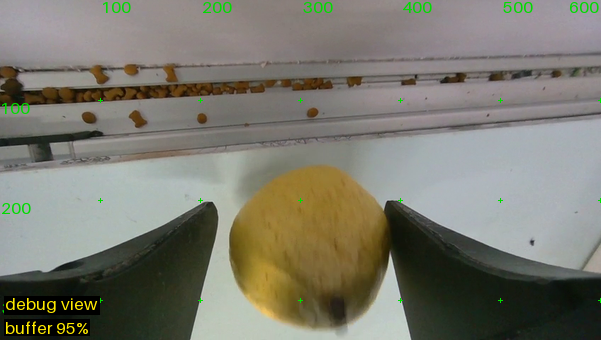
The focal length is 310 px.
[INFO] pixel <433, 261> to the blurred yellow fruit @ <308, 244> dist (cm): 4.3
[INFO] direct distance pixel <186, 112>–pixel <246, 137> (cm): 4.2
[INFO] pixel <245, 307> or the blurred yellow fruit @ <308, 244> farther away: pixel <245, 307>
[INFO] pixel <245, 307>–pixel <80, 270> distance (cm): 12.9
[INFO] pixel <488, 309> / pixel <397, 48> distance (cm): 19.5
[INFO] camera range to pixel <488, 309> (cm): 6.6
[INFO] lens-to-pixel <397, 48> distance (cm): 21.9
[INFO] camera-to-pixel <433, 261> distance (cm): 9.4
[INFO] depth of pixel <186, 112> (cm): 19.6
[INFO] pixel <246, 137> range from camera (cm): 20.1
